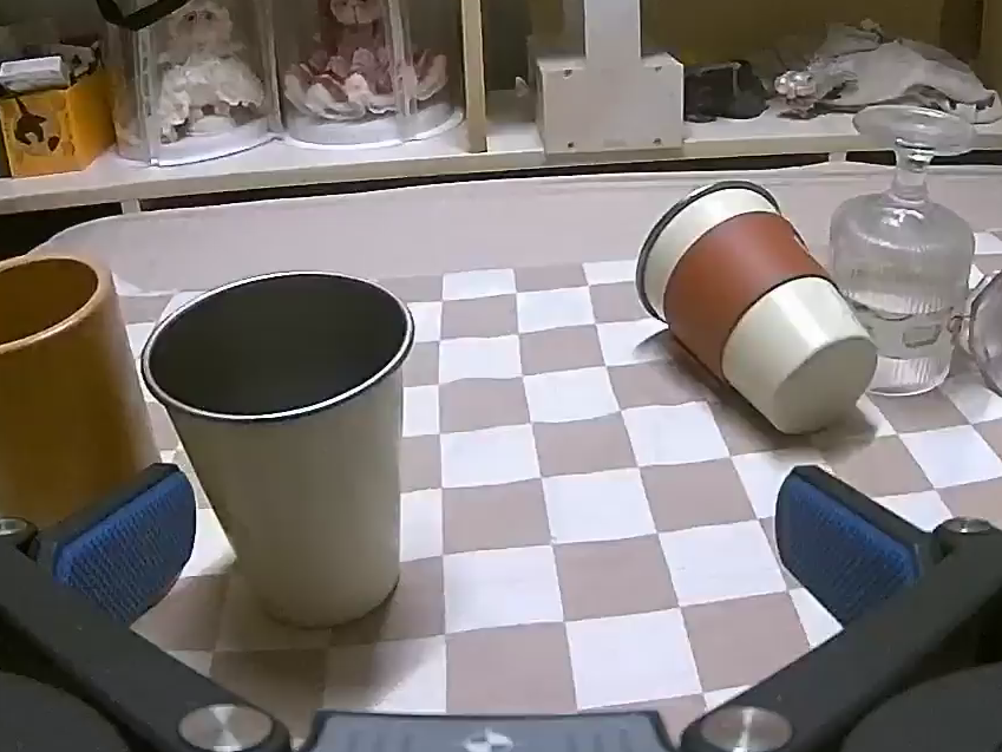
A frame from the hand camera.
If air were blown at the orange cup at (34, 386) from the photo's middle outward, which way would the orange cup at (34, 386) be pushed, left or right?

Left.

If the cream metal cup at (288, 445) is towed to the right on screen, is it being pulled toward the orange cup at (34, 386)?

No.

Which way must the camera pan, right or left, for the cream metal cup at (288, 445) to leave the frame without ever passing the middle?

Right.

